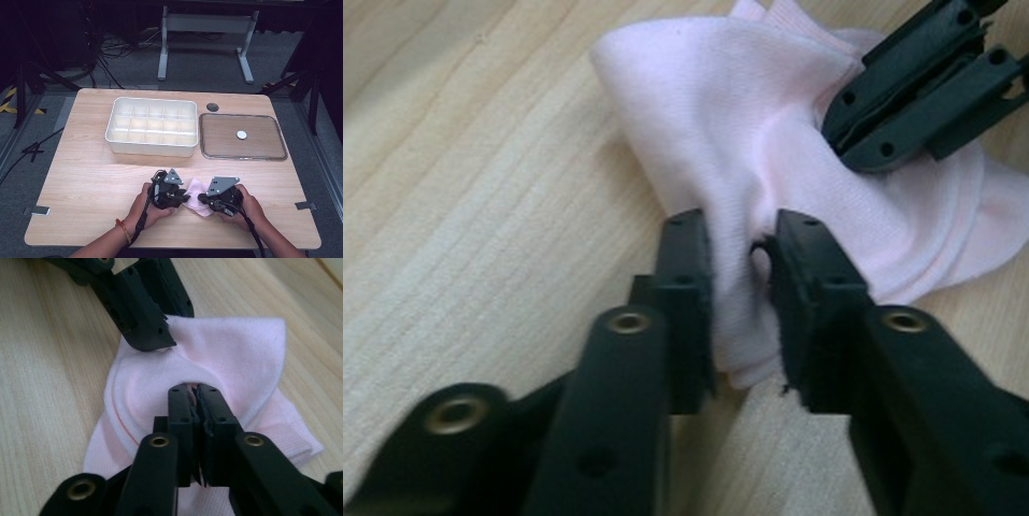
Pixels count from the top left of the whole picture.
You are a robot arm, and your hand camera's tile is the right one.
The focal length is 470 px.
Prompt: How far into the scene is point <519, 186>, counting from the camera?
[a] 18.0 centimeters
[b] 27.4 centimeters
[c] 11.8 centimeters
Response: [c]

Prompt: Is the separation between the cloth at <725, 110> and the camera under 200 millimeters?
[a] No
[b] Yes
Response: [b]

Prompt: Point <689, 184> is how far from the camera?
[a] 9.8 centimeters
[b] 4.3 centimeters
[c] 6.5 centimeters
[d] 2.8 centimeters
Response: [a]

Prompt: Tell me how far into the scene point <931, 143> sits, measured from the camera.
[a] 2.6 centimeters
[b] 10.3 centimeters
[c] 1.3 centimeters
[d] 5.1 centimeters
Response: [b]

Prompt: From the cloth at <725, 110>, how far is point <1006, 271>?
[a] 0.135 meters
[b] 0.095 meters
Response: [b]

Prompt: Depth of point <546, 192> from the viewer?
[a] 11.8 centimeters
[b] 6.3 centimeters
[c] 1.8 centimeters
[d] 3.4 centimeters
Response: [a]

